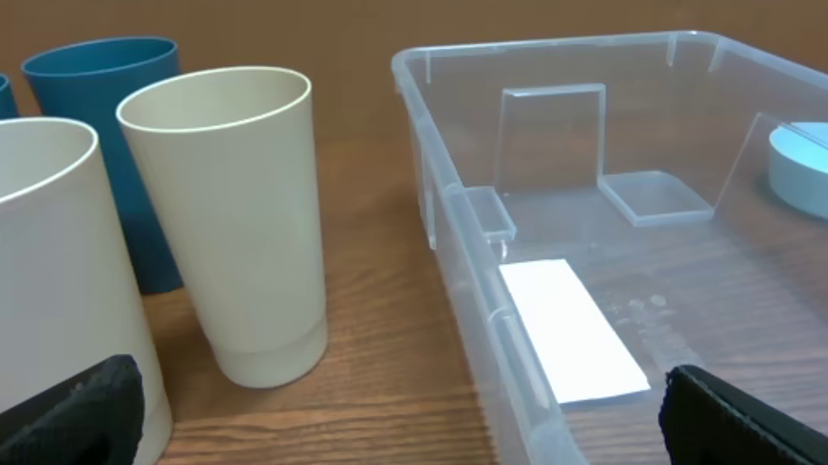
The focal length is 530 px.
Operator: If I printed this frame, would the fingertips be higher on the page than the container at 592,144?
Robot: No.
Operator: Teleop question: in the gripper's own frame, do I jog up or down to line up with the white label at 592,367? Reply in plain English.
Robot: In the tool frame, the vertical direction toward the white label at 592,367 is down.
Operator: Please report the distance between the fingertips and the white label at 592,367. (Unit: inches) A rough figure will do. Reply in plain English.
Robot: The white label at 592,367 sits 10 inches from the gripper's fingertips.
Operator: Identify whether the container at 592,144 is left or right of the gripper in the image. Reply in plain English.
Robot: To center on the container at 592,144, the arm must translate right.
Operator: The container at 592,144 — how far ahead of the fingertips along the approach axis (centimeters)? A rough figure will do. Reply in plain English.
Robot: In the pointing direction, the distance still to close between the jaws and the container at 592,144 is 37 centimeters.
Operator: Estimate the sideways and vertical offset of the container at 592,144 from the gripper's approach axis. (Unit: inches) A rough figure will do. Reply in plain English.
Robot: The in-plane displacement from the gripper axis to the container at 592,144 amounts to 6 inches to the right and 4 inches down.
